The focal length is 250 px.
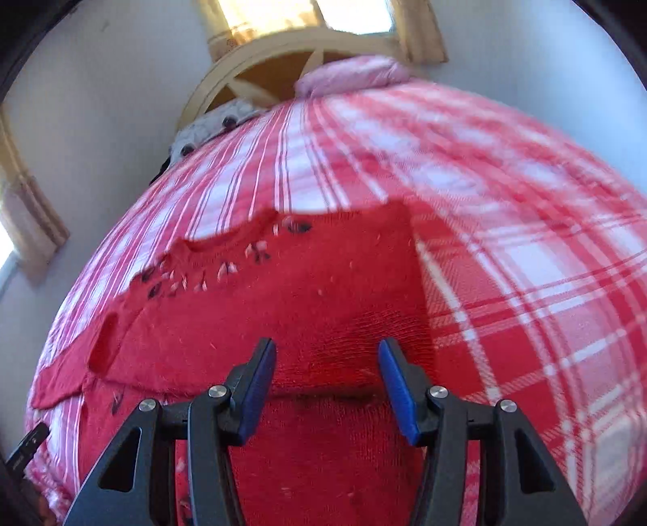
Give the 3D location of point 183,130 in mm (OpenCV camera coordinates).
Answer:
(-840, -868, 1089)

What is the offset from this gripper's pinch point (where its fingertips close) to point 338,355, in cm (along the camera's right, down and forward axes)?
(0.6, 1.0, 1.6)

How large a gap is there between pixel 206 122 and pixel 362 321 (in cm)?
144.5

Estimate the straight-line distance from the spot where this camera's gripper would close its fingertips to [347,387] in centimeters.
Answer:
2.7

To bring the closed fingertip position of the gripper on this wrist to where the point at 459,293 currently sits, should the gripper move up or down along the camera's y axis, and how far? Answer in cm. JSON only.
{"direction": "up", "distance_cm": 2.6}

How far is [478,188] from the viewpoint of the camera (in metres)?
0.24

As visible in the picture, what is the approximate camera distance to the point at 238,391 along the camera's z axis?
7.8cm

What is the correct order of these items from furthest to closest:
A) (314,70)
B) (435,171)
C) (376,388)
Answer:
(314,70) > (435,171) > (376,388)

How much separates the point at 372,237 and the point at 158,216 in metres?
0.55

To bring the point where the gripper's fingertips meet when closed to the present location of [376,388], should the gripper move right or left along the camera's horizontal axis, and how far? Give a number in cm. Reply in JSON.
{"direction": "right", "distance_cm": 2.6}

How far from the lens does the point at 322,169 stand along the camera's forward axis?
1.203 feet

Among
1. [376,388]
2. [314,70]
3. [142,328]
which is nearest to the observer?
[376,388]

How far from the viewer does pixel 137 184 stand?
161.5cm

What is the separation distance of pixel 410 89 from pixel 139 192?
7.205 feet

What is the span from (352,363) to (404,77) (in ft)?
4.68

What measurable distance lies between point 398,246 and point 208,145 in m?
1.24

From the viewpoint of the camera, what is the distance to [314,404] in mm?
131

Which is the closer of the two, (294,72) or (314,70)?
(314,70)

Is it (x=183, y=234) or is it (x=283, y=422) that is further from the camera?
(x=183, y=234)

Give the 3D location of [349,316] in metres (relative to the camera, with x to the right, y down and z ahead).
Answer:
(0.015, 0.025, 0.161)

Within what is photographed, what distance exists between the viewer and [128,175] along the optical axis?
58.47 inches

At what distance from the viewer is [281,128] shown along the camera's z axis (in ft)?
2.32

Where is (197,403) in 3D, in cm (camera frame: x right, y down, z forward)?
(-4.2, 4.1, 6.5)

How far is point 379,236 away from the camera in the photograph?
8.48 inches

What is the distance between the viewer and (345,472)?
0.10 meters

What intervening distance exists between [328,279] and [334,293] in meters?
0.02

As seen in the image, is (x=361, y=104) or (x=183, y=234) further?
(x=361, y=104)
